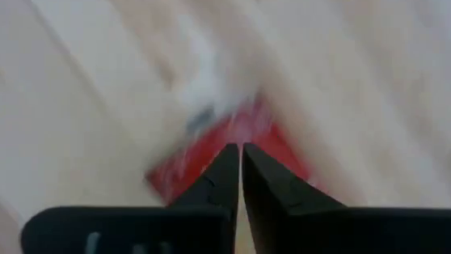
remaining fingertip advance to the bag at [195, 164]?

about 5.9 centimetres

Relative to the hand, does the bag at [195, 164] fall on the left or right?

left

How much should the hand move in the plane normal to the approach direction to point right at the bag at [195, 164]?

left 2.3 centimetres, down 4.3 centimetres

